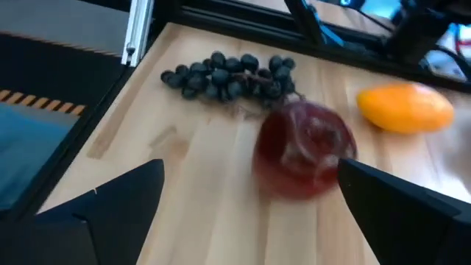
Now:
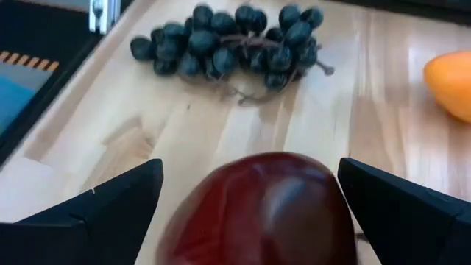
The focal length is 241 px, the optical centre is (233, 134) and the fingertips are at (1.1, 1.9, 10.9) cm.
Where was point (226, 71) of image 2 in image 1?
[236, 97]
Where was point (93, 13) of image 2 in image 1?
[126, 52]
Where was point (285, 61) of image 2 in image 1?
[278, 90]
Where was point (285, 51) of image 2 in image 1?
[277, 84]
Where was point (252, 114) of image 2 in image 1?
[254, 126]
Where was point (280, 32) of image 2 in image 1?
[268, 72]
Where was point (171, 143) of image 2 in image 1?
[199, 146]
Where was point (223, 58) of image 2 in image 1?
[236, 88]
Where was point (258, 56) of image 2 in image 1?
[258, 87]
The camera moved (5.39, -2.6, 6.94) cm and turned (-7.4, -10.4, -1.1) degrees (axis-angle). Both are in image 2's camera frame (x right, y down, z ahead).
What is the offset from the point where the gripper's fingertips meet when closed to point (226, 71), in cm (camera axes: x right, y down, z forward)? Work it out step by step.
Same point in image 1: (236, 97)
Lens distortion: small
Corrected for the turn = (236, 97) rotated by (7.4, 10.4, 1.1) degrees = (282, 64)
Parallax in x = 282 - 226 = 56 px
Pixels from centre = 282 - 233 = 49 px
Depth = (focal length * move right - pixels from centre * move ahead) / parallax = (241 * 5.39 - 49 * 6.94) / 56 = (1298.99 - 340.06) / 56 = 958.93 / 56 = 17.1 cm
Right of the camera = (x - centre x) * depth / focal length = (226 - 233) * 17.1 / 241 = -0.5 cm
Down from the camera = (y - centre y) * depth / focal length = (71 - 134) * 17.1 / 241 = -4.5 cm
From the fingertips = (right, down, depth) - fingertips = (-0.5, -4.5, 17.1) - (1.1, 1.9, 10.9) = (-1.6, -6.4, 6.2) cm
If I closed now, would that point be between the fingertips? no
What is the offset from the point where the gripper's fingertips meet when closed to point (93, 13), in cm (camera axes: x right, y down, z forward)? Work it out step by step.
Same point in image 1: (126, 52)
Lens distortion: small
Corrected for the turn = (126, 52) rotated by (7.4, 10.4, 1.1) degrees = (173, 20)
Parallax in x = 173 - 93 = 80 px
Pixels from centre = 173 - 233 = -60 px
Depth = (focal length * move right - pixels from centre * move ahead) / parallax = (241 * 5.39 - (-60) * 6.94) / 80 = (1298.99 - (-416.4)) / 80 = 1715.39 / 80 = 21.4 cm
Right of the camera ~ -12.6 cm
Down from the camera ~ -10.8 cm
From the fingertips = (right, down, depth) - fingertips = (-12.6, -10.8, 21.4) - (1.1, 1.9, 10.9) = (-13.7, -12.7, 10.5) cm
If I closed now, would that point be between the fingertips? no
